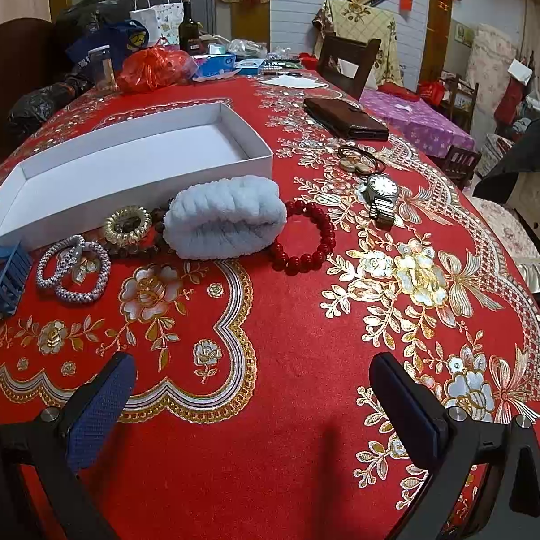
Query: Would turning the camera right reduce the error in centring the watch?
Result: Yes.
Query: In a depth visualization where nearer surfaces are drawn brighter, which would appear darker, the watch or the brown wallet?
Result: The brown wallet.
Query: In a pixel editor, which arrow, right or left, would you hold to drag a marker placed on the pale blue scrunchie over to the watch?
Result: Right.
Query: If this photo were flipped upside down, would the pale blue scrunchie appear above the brown wallet?
Result: Yes.
Query: If the arm must grab whichever item is horizontally nearer the right edge of the image, which does it take, the brown wallet or the pale blue scrunchie?
Result: The brown wallet.
Query: Suppose the gripper picks items starting from the bottom of the frame and working up. Which of the brown wallet or the pale blue scrunchie does it pick second?
Result: The brown wallet.
